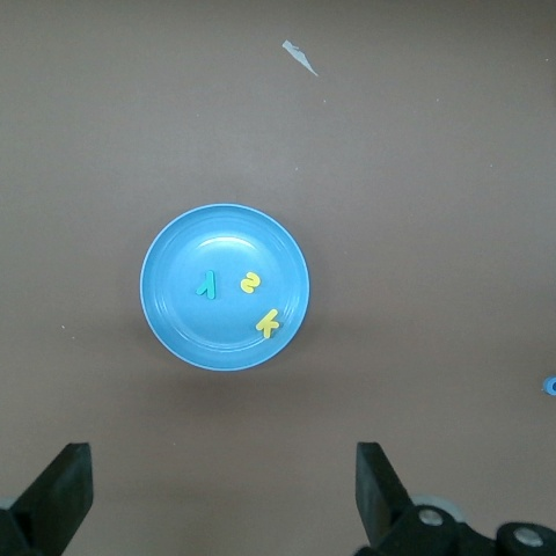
> Camera-to-blue plate @ (222, 317) range?
Its depth is about 54.9 cm.
> am I lined up on the blue plate @ (222, 317) to within 5 cm
(yes/no)
Yes
